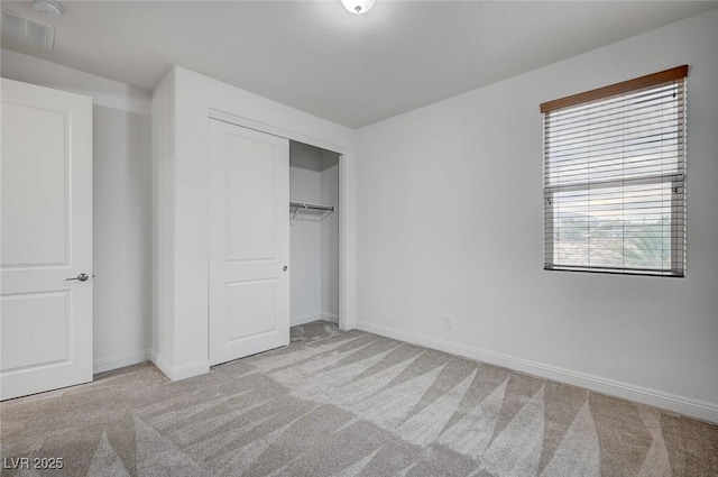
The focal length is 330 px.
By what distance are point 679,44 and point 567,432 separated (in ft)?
8.89

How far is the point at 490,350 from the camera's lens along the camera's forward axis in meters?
3.15

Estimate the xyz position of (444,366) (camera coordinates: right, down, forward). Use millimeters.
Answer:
(800, 1192, 3074)

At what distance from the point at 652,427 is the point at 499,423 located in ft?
3.13

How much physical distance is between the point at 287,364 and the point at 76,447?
1568mm

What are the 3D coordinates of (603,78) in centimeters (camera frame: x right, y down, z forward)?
(190, -125, 257)

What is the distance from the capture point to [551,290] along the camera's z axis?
9.17 ft

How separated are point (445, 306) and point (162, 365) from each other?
277 cm

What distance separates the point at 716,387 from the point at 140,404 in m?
3.88

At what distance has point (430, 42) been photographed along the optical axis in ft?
8.17

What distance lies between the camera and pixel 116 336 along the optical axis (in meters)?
3.07

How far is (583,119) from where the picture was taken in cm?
268

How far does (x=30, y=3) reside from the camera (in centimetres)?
206

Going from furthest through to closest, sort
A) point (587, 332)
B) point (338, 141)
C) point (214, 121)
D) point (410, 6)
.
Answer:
1. point (338, 141)
2. point (214, 121)
3. point (587, 332)
4. point (410, 6)

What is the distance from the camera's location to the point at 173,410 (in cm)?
227

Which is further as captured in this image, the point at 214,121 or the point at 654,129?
the point at 214,121

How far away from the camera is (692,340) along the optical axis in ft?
7.29

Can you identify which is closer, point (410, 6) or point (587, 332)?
point (410, 6)

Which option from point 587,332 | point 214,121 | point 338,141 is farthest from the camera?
point 338,141

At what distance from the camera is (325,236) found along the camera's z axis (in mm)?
4895

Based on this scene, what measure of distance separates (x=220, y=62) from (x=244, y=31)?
51cm

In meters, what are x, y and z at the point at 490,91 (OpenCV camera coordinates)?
(1.26, -1.41, 3.16)
